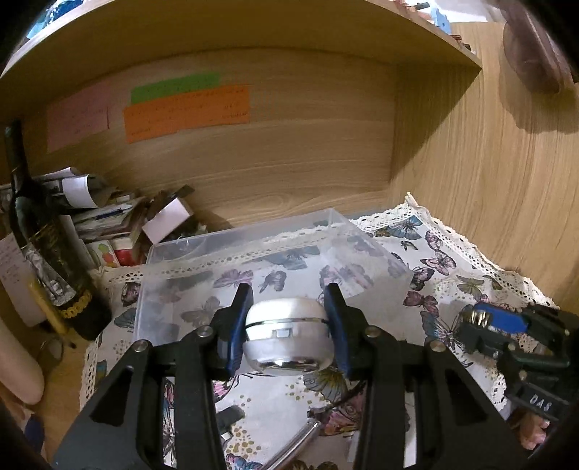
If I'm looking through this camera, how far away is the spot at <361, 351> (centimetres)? Approximately 7.0 centimetres
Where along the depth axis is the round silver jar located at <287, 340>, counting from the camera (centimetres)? Approximately 8.2 centimetres
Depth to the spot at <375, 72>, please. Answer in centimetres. Approximately 34.1 centimetres
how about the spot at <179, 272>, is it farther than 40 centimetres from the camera Nope
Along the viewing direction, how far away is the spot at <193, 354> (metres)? Approximately 0.065 metres
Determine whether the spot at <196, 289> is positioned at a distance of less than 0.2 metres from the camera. Nope
